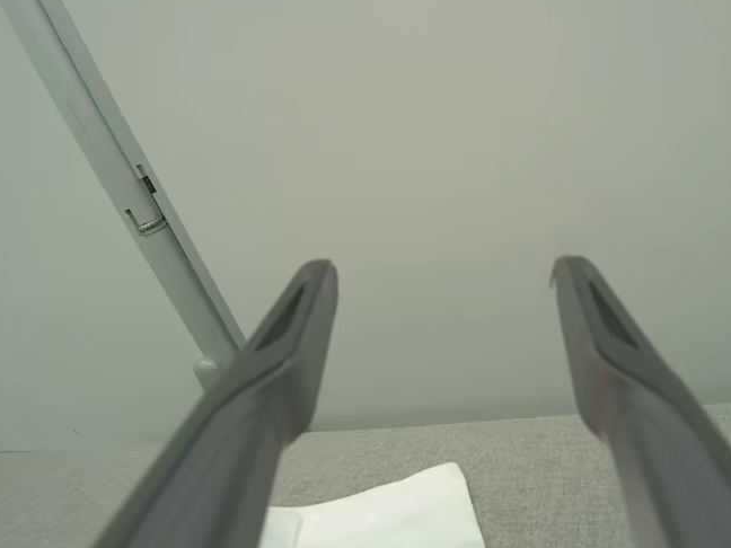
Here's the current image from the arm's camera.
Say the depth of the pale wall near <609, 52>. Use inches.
It's 14.8 in away.
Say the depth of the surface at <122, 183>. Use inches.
It's 23.9 in away.
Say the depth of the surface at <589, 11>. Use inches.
It's 14.5 in away.
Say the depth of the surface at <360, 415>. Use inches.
It's 26.6 in away.
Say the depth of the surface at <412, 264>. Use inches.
It's 21.1 in away.
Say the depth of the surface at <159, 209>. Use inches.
It's 24.3 in away.
